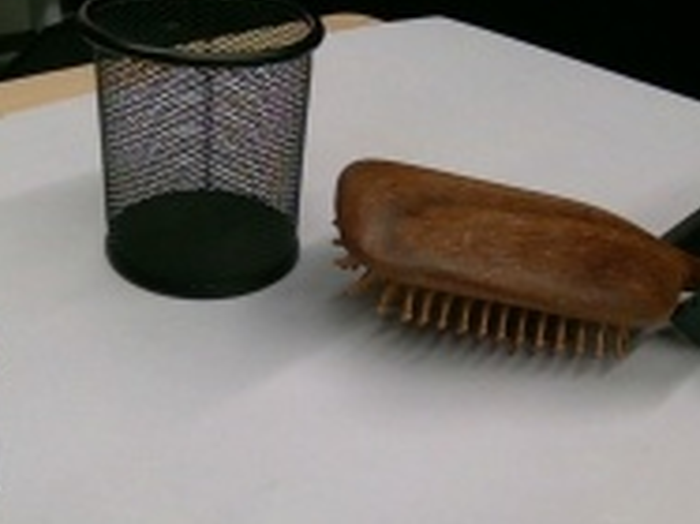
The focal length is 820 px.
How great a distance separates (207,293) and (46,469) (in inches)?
4.10

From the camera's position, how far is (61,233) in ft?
1.17

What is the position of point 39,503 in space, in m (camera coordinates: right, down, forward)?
(-0.091, 0.071, 0.229)

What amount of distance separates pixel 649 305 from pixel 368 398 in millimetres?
108

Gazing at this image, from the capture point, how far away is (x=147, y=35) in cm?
32.6

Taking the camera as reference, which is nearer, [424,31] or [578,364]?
[578,364]

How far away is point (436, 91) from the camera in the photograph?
21.92 inches

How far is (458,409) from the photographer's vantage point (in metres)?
0.28

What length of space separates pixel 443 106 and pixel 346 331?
26.0cm

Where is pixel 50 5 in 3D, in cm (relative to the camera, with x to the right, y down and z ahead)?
(-62.9, -53.5, 172.9)

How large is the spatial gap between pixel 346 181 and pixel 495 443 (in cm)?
11.1

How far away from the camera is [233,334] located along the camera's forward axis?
309 millimetres

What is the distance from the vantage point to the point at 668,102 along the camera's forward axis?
1.919 feet

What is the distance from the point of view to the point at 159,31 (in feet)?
1.08

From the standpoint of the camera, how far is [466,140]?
19.37 inches

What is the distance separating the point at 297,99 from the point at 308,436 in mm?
124

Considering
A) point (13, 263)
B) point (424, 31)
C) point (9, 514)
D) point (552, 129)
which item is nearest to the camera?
point (9, 514)

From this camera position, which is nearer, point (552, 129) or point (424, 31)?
point (552, 129)

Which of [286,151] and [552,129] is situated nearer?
[286,151]

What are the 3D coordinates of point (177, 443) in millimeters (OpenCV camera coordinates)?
(-55, 58, 256)

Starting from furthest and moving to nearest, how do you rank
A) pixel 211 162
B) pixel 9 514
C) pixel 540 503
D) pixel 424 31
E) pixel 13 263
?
pixel 424 31 → pixel 13 263 → pixel 211 162 → pixel 540 503 → pixel 9 514

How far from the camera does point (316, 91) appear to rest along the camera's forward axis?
1.754 feet

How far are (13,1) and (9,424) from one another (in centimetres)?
169.6
